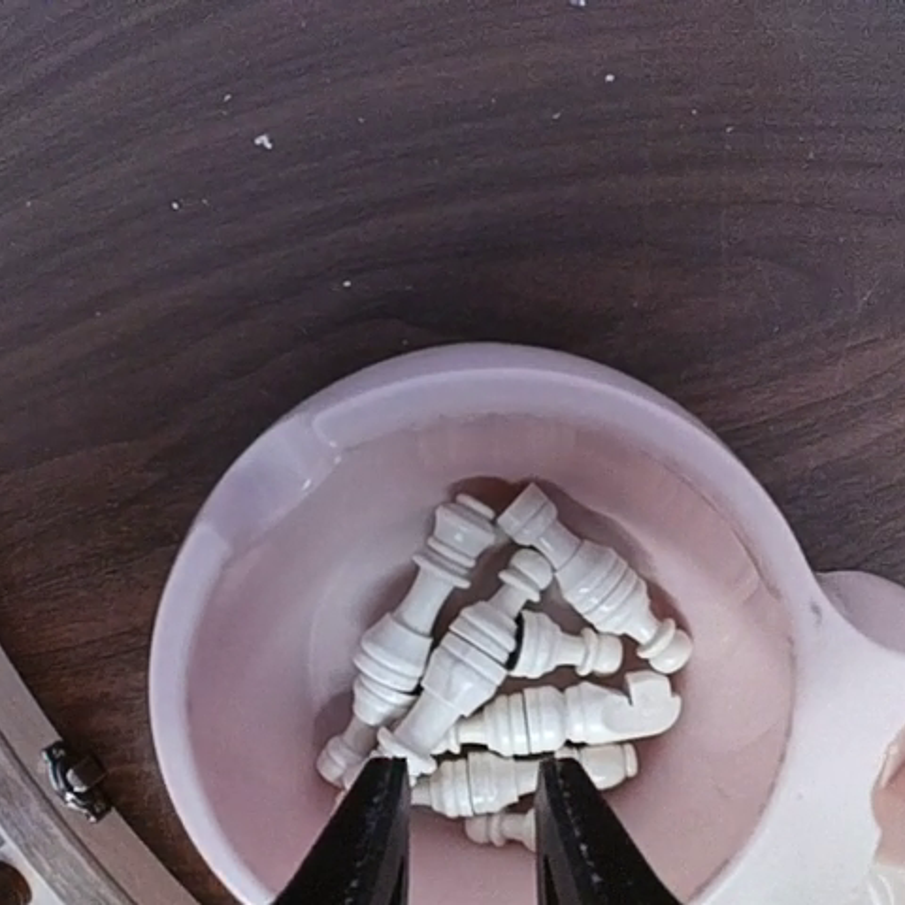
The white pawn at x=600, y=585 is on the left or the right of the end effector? right
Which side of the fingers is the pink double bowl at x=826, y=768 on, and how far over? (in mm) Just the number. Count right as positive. +75
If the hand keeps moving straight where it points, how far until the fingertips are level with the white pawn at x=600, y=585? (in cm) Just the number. 5.7
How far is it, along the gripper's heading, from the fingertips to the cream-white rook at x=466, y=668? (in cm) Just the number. 4.6
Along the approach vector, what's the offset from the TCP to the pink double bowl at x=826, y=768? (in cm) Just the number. 1.0
